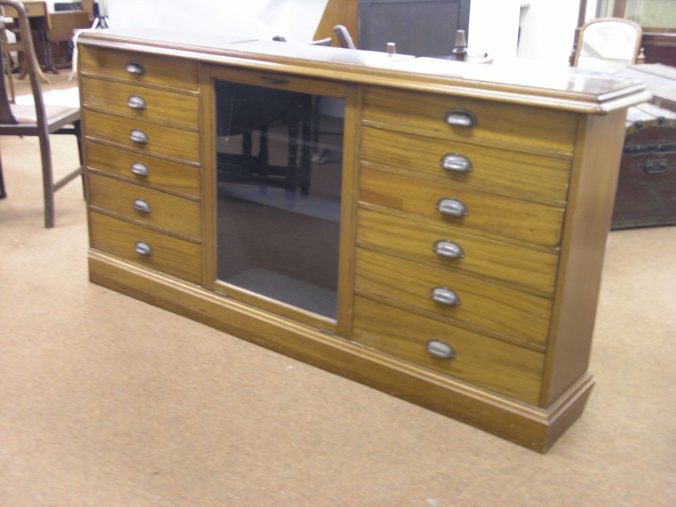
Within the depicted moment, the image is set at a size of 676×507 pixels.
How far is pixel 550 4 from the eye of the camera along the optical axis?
628 cm

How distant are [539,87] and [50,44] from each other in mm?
6726

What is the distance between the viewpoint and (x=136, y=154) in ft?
7.95

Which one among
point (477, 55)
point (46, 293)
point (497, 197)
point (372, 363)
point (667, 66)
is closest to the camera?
point (497, 197)

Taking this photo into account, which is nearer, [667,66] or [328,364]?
[328,364]

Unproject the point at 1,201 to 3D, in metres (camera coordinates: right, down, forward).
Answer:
(-1.58, -0.24, 3.54)

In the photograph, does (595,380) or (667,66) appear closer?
(595,380)

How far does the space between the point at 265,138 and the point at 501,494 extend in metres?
1.14

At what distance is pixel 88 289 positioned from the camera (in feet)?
8.63

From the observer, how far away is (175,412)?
1.93 meters

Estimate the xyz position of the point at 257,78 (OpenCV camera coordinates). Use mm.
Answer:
(-221, -478, 2062)

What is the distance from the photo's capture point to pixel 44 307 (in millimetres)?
2479

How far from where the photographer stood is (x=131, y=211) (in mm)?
2506

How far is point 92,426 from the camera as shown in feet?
6.07

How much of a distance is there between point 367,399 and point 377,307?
0.25 m

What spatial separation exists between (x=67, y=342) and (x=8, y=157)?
2419 mm

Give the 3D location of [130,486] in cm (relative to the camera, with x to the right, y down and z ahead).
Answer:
(-45, 51, 164)

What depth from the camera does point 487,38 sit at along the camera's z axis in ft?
15.8

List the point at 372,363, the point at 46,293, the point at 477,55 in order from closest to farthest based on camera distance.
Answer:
1. the point at 372,363
2. the point at 46,293
3. the point at 477,55

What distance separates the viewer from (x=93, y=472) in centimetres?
168

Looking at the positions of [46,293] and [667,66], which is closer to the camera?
[46,293]

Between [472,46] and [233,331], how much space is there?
3.11m

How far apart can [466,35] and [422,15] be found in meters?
0.43
